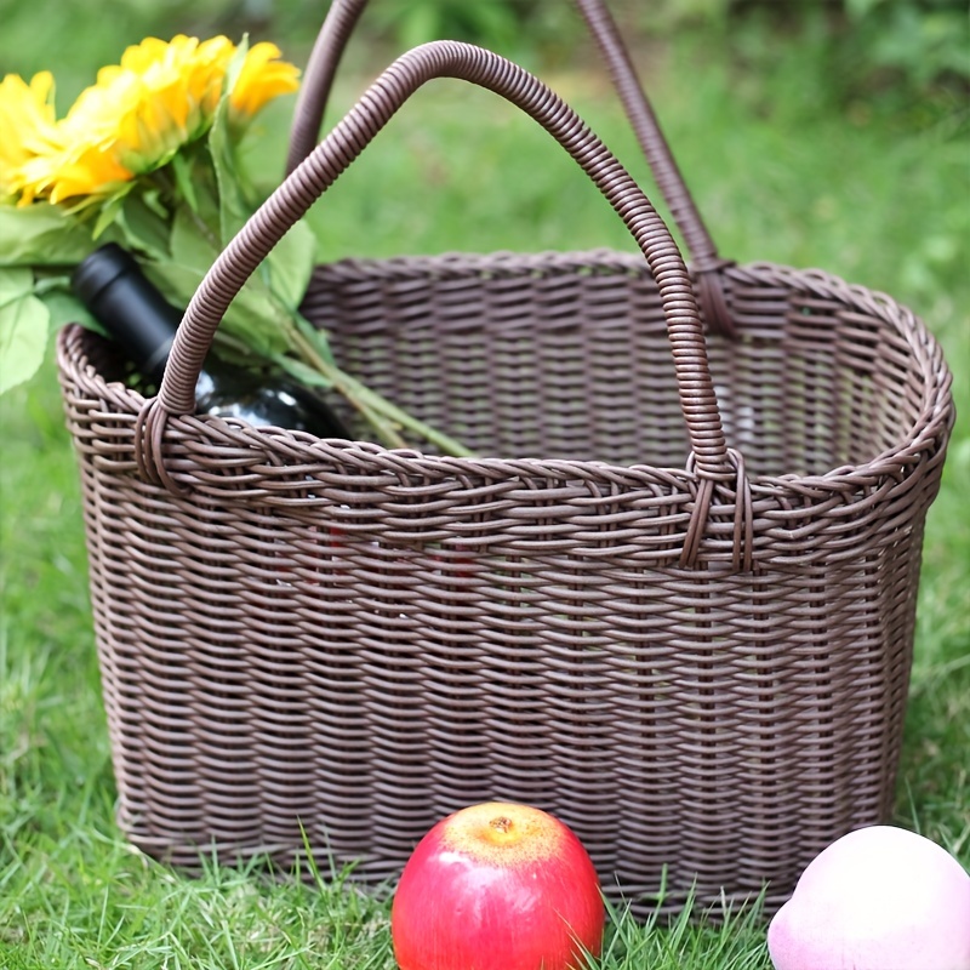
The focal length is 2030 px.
The span of the basket rim at (561, 466) along its longest direction is 36.6 centimetres.
The width across the black bottle cap at (127, 307) works out to 2.9 centimetres.
For the basket body at (526, 580), the width is 34.8 centimetres.
The span of the black bottle cap at (127, 307) along its longest direction is 5.9 centimetres.
